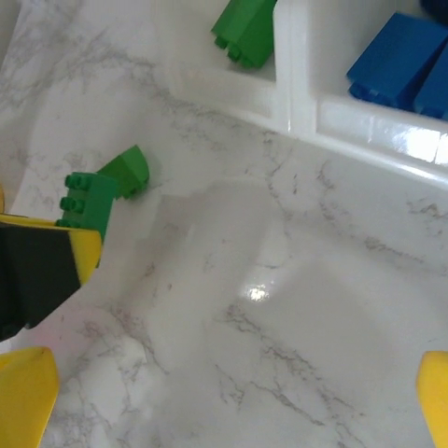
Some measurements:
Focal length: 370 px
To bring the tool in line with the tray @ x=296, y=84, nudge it right.
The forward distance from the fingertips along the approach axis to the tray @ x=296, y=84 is 12.7 centimeters.
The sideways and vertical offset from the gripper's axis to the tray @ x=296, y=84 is 2.9 centimeters to the right and 6.0 centimeters up.
